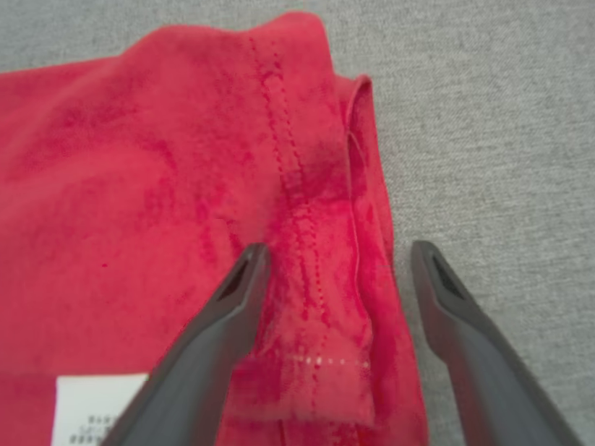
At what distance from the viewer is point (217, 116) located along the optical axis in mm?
105

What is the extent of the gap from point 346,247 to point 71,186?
0.281ft

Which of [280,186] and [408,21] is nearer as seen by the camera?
[280,186]

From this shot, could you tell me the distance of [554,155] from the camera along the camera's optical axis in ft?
0.330

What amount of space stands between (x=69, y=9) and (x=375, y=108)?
141 mm

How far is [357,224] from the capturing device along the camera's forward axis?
9.8 cm

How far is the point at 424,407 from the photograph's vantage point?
3.42 inches

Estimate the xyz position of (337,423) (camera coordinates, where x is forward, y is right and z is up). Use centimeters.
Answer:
(8.8, 1.0, -5.1)

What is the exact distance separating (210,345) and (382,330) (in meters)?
0.043

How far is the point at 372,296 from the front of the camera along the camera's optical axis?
9.2 centimetres

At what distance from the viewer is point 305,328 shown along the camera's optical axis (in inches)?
3.70

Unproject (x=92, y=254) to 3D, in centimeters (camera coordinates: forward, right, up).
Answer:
(10.9, -6.0, -0.9)

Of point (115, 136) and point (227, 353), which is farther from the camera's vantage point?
point (115, 136)

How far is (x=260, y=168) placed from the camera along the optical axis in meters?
0.102

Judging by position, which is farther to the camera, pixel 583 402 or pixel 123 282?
pixel 123 282

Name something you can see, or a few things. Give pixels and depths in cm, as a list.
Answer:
- white label (91, 419): 9.8 cm
- garment (80, 181): 11.3 cm

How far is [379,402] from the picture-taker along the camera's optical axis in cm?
8.8

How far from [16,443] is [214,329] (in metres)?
0.077
